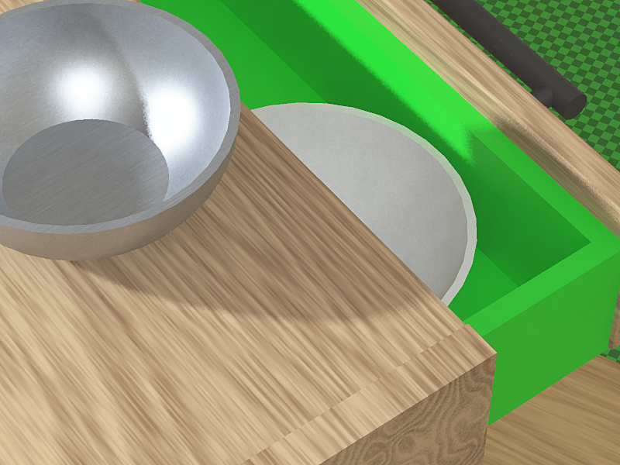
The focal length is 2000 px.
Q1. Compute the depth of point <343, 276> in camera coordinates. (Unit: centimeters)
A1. 58.7 cm.

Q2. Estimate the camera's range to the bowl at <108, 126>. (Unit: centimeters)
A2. 61.9 cm.

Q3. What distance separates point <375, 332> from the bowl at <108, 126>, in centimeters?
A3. 11.2 cm.

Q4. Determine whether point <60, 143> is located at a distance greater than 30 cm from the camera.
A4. Yes.

